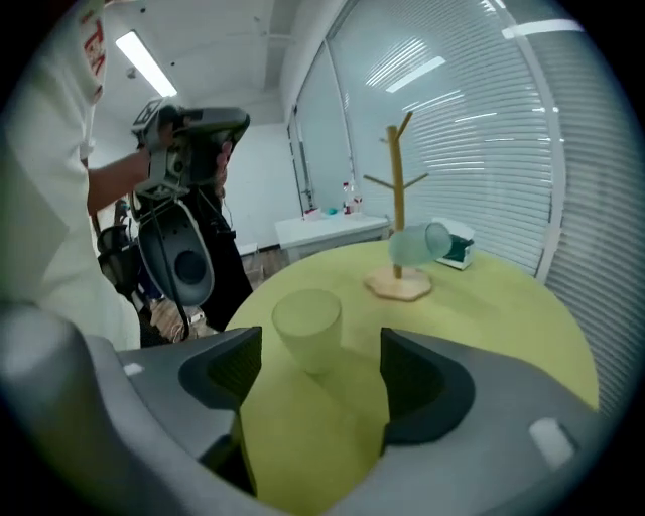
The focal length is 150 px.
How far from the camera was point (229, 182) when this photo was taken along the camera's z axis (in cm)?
244.2

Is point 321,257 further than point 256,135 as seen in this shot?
No

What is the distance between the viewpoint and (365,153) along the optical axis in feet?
2.811

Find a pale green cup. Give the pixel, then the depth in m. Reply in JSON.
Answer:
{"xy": [418, 245], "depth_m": 0.217}

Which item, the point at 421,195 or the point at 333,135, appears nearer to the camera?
the point at 421,195

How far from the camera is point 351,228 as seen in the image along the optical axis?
70.5 centimetres

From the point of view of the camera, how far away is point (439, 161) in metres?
0.464

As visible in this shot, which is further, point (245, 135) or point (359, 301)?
point (245, 135)

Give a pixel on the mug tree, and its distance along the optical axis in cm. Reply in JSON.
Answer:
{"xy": [398, 182], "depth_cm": 26.1}

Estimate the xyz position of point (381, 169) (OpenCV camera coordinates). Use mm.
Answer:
(361, -501, 789)

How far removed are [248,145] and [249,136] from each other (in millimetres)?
186

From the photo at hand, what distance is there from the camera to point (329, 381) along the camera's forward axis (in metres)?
0.161

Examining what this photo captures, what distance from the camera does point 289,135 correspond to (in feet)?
7.806

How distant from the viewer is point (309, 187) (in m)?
2.032

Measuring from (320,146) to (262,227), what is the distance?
1964mm

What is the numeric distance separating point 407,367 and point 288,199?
10.046 feet

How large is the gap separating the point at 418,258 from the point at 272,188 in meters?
2.961

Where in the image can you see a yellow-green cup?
(306, 328)

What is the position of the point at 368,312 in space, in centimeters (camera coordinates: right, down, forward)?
(9.1, 10.9, 26.9)

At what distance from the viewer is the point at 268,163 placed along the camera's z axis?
2.524 meters
